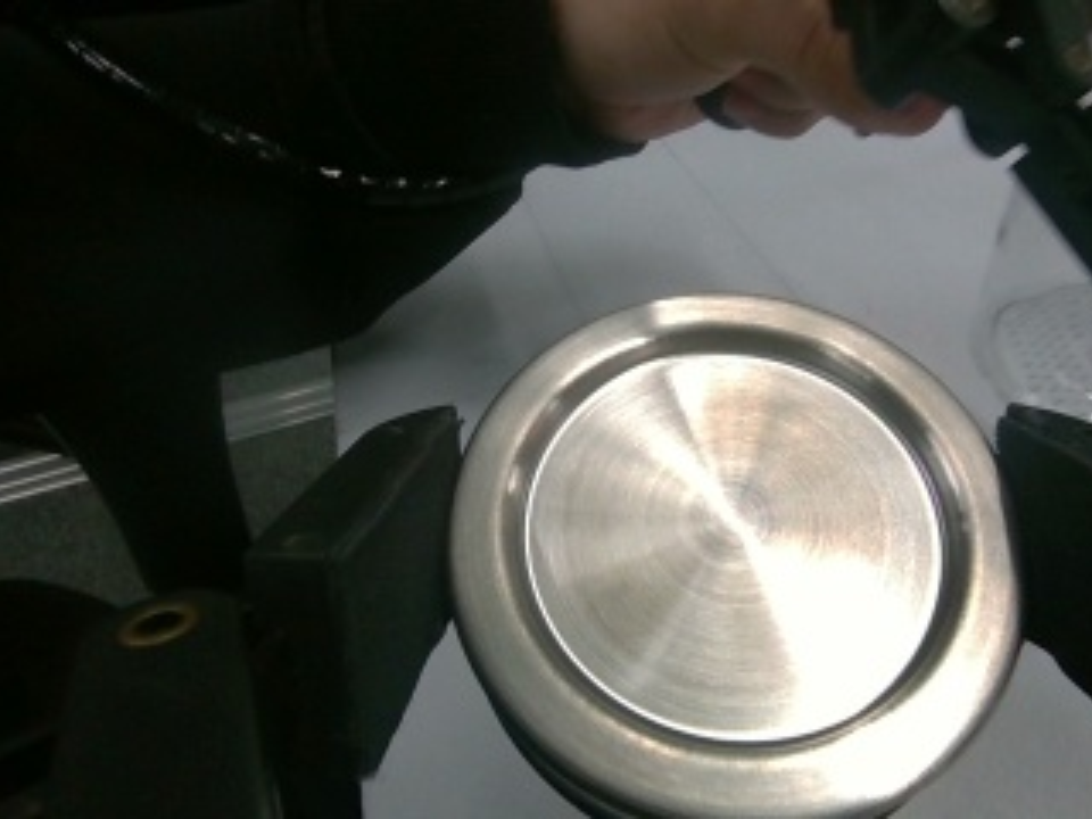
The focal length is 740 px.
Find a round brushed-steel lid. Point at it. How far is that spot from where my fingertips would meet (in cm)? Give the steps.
Where the fingertips would meet: at (719, 452), depth ≈ 11.2 cm
Round brushed-steel lid: at (735, 585), depth ≈ 7.7 cm
Forward = object depth - fingertip depth = 7.7 - 11.2 = -3.5 cm
Right of the fingertips ≈ -0.1 cm
Down from the fingertips ≈ 1.2 cm
Distance = sqrt(forward^2 + right^2 + down^2) = sqrt((-3.5)^2 + (-0.1)^2 + 1.2^2) = 3.7 cm
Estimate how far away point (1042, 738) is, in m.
0.19
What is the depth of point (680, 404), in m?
0.09
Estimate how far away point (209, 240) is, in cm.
25.3
